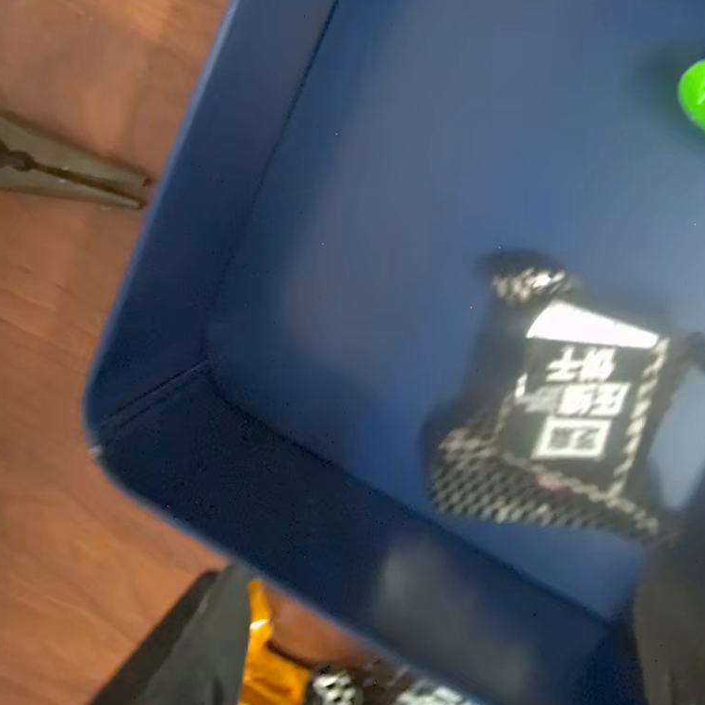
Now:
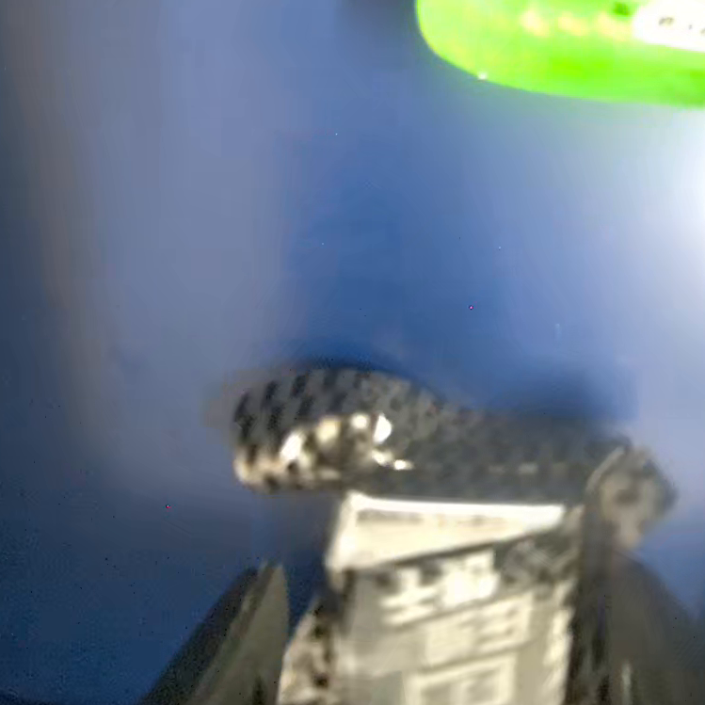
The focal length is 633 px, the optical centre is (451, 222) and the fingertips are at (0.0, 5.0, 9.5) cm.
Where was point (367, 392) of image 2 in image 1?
[563, 270]
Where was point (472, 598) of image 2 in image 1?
[596, 376]
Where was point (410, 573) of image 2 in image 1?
[569, 350]
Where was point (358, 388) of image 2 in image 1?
[559, 267]
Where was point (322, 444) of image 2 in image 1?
[537, 284]
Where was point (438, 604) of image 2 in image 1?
[577, 374]
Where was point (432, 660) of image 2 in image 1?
[564, 410]
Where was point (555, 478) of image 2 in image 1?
[656, 328]
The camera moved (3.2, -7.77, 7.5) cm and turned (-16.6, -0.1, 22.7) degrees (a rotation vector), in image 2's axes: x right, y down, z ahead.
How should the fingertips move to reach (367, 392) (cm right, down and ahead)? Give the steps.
Same point in image 1: (563, 270)
Lens distortion: small
With the camera's turn undone = (563, 270) rotated by (16.6, 0.1, -22.7) degrees = (541, 40)
Parallax in y = 40 - 392 = -352 px
Pixels from centre = 40 - 222 = -182 px
Depth = (focal length * move down - pixels from centre * move ahead) / parallax = (633 * (-7.77) - (-182) * 7.5) / (-352) = (-4918.41 - (-1365)) / (-352) = -3553.41 / (-352) = 10.1 cm
Right of the camera ~ -1.3 cm
Down from the camera ~ 2.5 cm
From the fingertips = (right, down, depth) - fingertips = (-1.3, 2.5, 10.1) - (0.0, 5.0, 9.5) = (-1.3, -2.5, 0.6) cm
Would closing now pinch that exact spot? no
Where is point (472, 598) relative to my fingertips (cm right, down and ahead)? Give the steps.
Same point in image 1: (596, 376)
Lens distortion: small
With the camera's turn undone = (596, 376) rotated by (16.6, 0.1, -22.7) degrees = (607, 128)
Parallax in y = 128 - 598 = -470 px
Pixels from centre = 128 - 222 = -94 px
Depth = (focal length * move down - pixels from centre * move ahead) / parallax = (633 * (-7.77) - (-94) * 7.5) / (-470) = (-4918.41 - (-705)) / (-470) = -4213.41 / (-470) = 9.0 cm
Right of the camera ~ 0.3 cm
Down from the camera ~ 5.0 cm
From the fingertips = (right, down, depth) - fingertips = (0.3, 5.0, 9.0) - (0.0, 5.0, 9.5) = (0.3, 0.0, -0.5) cm
Would closing now pinch that exact spot? yes
